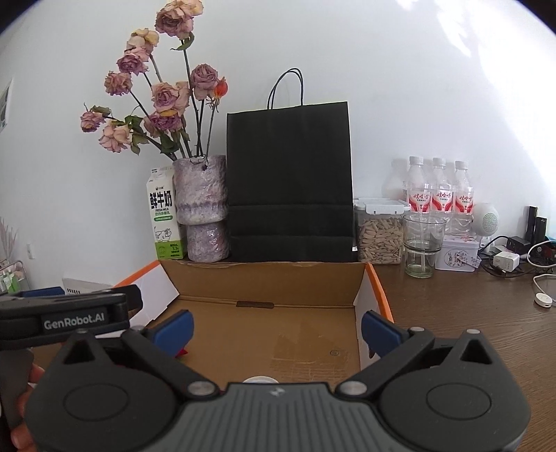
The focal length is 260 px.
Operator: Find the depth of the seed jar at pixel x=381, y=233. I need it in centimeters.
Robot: around 48.5 centimeters
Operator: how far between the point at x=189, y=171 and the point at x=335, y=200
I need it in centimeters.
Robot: around 30.7 centimeters
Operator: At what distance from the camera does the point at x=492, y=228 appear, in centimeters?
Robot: around 45.9 centimeters
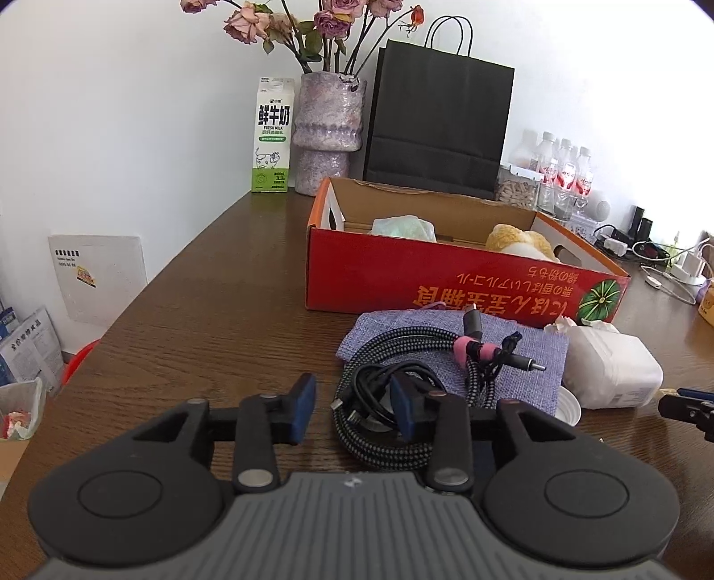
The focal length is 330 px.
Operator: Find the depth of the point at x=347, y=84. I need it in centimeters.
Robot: around 50.0 centimeters
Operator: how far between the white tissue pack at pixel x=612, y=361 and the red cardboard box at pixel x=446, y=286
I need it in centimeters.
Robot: around 14.4 centimeters
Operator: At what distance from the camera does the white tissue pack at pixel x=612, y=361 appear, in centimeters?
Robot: around 18.1 centimeters
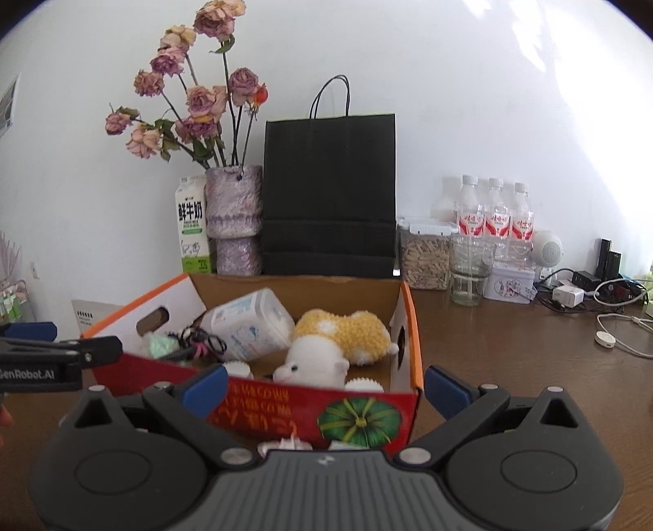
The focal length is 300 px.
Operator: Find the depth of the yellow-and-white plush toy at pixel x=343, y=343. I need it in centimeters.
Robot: around 29.7 centimeters
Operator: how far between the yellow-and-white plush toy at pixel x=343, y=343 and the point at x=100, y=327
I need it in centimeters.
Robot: around 26.9 centimeters
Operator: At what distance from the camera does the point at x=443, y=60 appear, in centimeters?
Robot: around 47.7 centimeters
